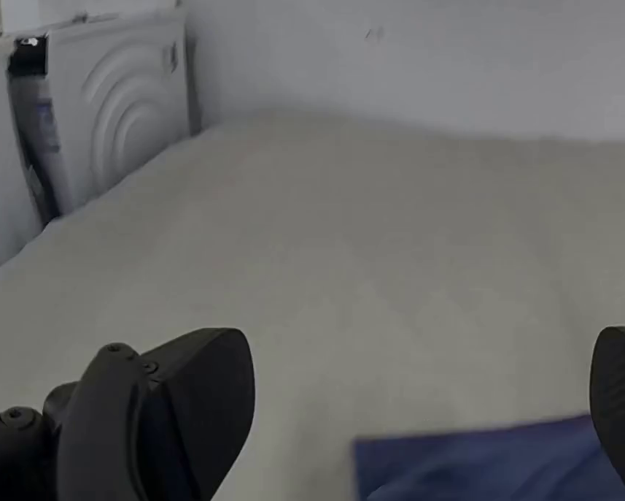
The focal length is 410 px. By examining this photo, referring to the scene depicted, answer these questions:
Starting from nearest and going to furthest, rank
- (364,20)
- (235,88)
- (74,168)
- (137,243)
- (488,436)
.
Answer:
(488,436) → (137,243) → (74,168) → (364,20) → (235,88)

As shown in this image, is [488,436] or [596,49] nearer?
[488,436]

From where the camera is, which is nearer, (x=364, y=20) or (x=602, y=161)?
(x=602, y=161)

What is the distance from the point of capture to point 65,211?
892mm

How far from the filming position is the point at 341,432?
0.39 meters

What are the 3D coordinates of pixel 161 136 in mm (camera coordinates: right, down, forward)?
(-459, -309, 1167)

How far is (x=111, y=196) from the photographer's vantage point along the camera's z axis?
80.5 centimetres

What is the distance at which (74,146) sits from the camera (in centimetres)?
84.5

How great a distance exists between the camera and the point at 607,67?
3.049 feet

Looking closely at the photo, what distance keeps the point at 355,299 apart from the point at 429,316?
0.322 ft

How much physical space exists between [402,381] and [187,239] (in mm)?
417

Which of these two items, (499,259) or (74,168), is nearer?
(499,259)

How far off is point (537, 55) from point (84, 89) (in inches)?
48.24

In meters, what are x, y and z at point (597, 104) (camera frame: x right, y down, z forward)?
(0.870, -0.421, 0.999)

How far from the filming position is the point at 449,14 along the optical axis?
1.00 meters

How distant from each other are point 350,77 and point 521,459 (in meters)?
1.14

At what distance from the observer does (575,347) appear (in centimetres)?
42.3

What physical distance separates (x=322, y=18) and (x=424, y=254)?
88.2 centimetres

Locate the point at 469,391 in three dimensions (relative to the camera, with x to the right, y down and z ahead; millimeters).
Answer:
(155, 156, 410)

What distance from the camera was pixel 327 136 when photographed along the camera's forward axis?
107.4 centimetres

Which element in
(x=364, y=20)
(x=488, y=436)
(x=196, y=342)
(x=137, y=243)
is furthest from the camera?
(x=364, y=20)

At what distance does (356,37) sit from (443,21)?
0.879 ft

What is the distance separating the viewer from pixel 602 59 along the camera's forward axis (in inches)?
36.29
